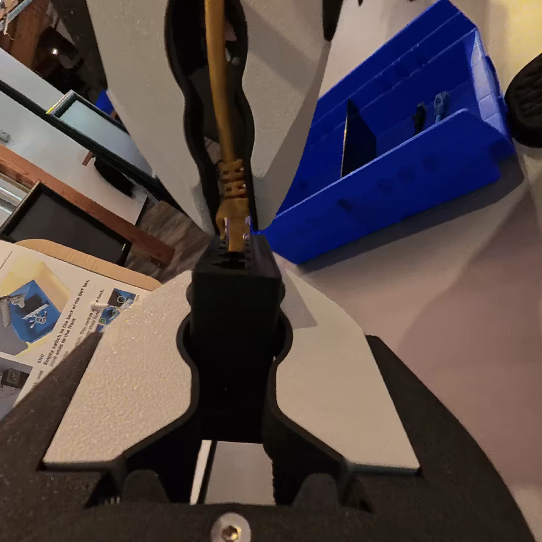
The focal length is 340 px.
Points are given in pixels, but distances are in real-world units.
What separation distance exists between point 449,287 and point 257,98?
301mm

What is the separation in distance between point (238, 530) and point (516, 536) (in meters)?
0.04

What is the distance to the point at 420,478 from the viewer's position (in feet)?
0.20

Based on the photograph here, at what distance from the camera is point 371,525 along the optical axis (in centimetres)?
5.0

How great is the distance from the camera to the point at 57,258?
1.441 feet

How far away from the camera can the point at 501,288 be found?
12.21 inches

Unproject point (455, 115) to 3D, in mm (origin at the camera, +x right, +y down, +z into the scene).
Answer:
(147, -124, 309)

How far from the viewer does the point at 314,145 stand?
0.58 m

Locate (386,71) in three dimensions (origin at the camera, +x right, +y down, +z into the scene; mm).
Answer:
(143, -255, 483)

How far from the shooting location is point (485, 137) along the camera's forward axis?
32.6 centimetres

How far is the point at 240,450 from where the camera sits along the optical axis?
0.41 metres

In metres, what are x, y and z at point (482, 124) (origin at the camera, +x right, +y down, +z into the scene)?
(0.171, -0.119, 0.316)

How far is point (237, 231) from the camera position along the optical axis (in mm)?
120

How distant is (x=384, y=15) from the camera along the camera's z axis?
840 mm
